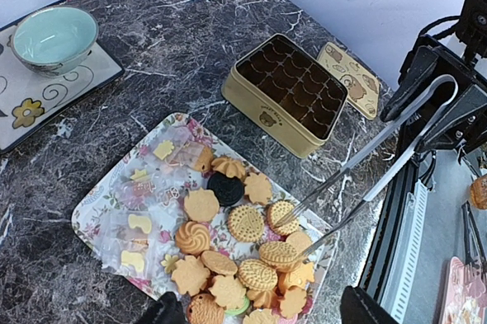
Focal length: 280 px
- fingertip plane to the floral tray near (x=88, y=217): 0.151 m
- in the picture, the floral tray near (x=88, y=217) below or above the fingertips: above
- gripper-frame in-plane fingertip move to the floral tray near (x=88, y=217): 0.186 m left, 0.082 m down
